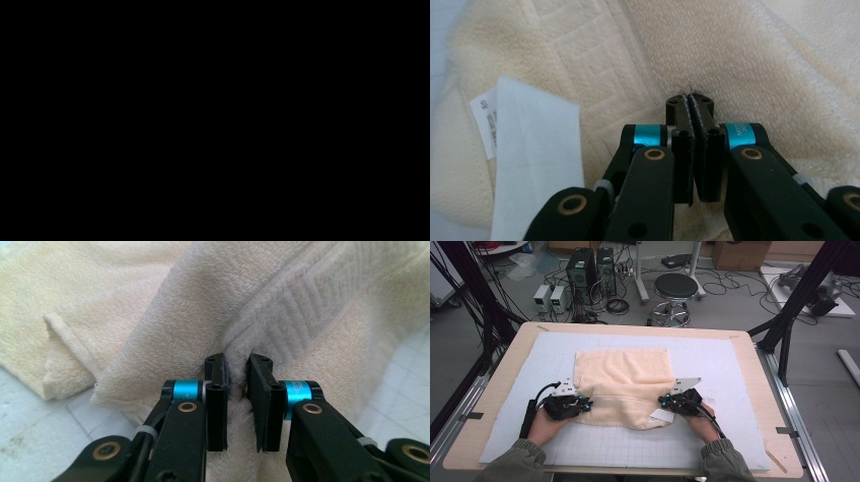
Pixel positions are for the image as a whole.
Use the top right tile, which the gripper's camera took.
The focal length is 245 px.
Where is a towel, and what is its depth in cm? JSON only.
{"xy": [761, 44], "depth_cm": 11.1}
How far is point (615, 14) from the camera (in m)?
0.15
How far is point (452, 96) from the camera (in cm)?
12.8
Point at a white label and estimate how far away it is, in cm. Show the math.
Location: (531, 157)
Edges: (496, 160), (579, 148)
Span in pixels = sqrt((579 - 496)^2 + (160 - 148)^2) = 84 px
Real span ≈ 3.3 cm
Depth = focal length * real span / span in pixels = 245 * 3.3 / 84 = 9.6 cm
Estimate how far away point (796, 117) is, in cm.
9.9
